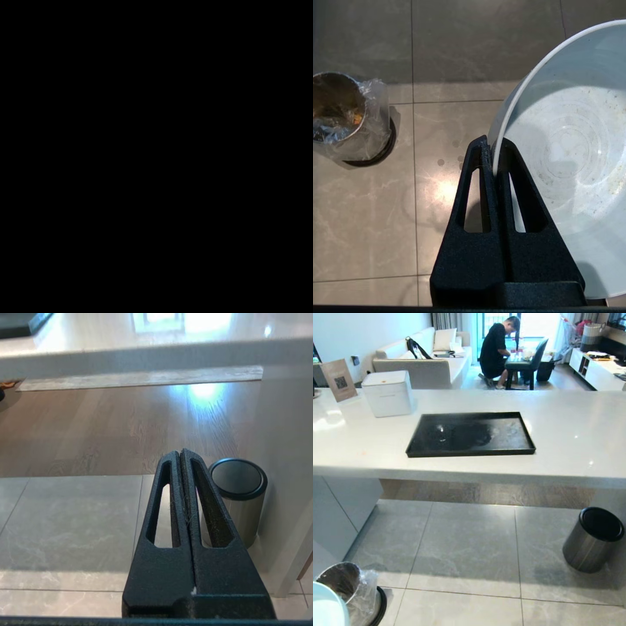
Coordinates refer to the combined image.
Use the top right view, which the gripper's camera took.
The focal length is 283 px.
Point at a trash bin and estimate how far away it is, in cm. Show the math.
Position in the image: (328, 110)
Edges: (338, 160), (340, 72)
Size in pixels = sqrt((340 - 338)**2 + (160 - 72)**2) = 88 px
Physical size ~ 23.8 cm
Depth = focal length * physical size / size in pixels = 283 * 23.8 / 88 = 76.5 cm
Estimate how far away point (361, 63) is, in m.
1.026
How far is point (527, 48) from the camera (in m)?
1.078
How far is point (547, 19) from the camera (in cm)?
110.1
